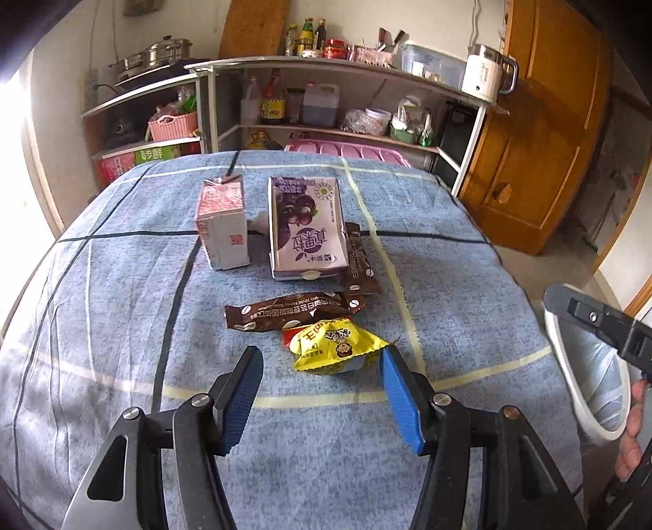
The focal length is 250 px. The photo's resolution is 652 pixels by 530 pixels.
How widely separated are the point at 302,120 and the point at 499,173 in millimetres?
992

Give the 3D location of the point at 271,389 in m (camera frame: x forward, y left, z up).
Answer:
(0.135, 0.030, -0.061)

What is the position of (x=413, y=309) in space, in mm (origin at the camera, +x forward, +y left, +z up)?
(182, -69, -19)

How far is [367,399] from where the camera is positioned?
13.6 centimetres

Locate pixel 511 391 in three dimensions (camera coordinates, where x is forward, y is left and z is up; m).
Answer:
(0.138, -0.143, -0.081)

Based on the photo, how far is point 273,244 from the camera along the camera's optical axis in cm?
15.9

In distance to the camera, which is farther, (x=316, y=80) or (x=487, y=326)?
(x=316, y=80)

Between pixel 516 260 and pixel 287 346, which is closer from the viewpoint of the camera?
pixel 287 346

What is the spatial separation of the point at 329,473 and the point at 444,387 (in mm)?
93

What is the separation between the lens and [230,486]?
0.093m

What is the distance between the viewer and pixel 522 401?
13.1cm

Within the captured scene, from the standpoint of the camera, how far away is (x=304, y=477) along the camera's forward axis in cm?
10.3

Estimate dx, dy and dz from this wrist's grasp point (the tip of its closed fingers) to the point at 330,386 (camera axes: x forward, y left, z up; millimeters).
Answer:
(9, -5, -25)

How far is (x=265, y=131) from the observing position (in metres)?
1.058

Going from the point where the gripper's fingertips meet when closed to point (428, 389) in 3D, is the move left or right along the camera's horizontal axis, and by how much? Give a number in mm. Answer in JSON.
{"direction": "right", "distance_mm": 39}

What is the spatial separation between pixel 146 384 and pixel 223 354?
58 mm

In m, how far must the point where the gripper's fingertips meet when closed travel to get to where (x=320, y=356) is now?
0.008

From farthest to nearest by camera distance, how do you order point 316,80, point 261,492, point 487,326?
point 316,80 → point 487,326 → point 261,492

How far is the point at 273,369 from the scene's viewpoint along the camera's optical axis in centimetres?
14.3

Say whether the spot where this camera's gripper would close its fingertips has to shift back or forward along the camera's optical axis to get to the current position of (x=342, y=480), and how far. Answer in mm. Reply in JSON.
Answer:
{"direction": "back", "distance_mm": 29}

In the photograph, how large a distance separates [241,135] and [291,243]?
123.2 cm

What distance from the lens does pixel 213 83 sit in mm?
615

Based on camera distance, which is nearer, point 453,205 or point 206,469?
point 206,469

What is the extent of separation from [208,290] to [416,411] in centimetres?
16.1

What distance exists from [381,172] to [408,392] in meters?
0.344

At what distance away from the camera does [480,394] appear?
0.138 meters

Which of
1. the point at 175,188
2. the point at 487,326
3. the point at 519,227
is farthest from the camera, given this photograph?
the point at 519,227
